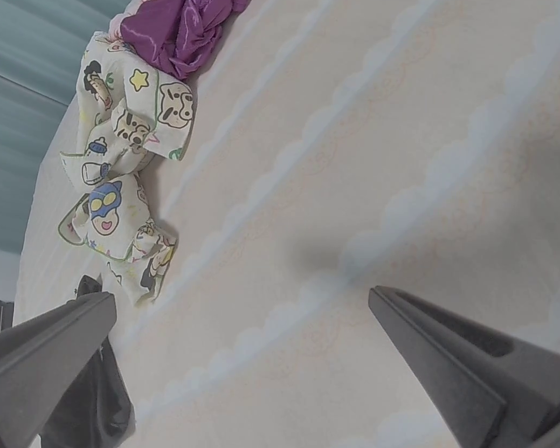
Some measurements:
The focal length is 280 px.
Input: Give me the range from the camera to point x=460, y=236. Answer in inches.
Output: roughly 4.4 inches
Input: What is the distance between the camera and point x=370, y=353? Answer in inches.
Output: roughly 4.9 inches
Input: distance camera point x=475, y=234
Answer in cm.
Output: roughly 10.7 centimetres
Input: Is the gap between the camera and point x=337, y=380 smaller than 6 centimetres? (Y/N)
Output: N
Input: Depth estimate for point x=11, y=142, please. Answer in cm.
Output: roughly 121.8 centimetres
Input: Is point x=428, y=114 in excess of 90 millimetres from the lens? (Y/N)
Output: Y
